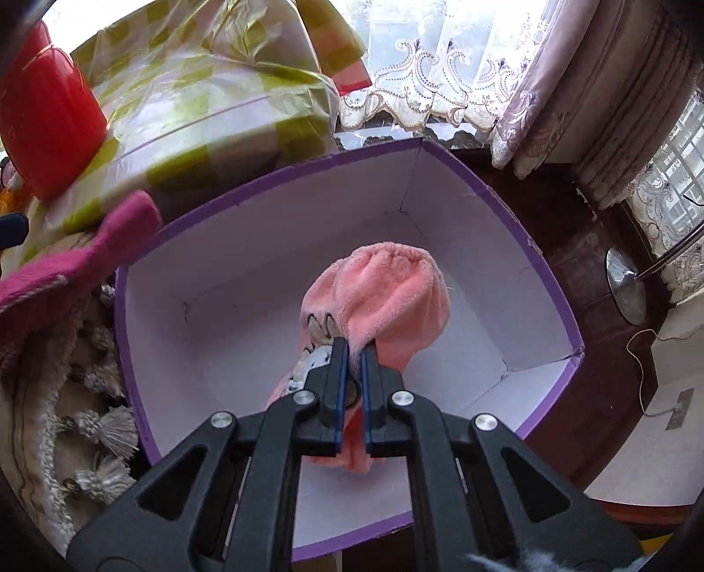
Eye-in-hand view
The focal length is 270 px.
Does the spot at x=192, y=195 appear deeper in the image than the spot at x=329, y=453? Yes
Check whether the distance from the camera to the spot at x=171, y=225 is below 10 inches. Yes
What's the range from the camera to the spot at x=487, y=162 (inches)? Around 42.3 inches
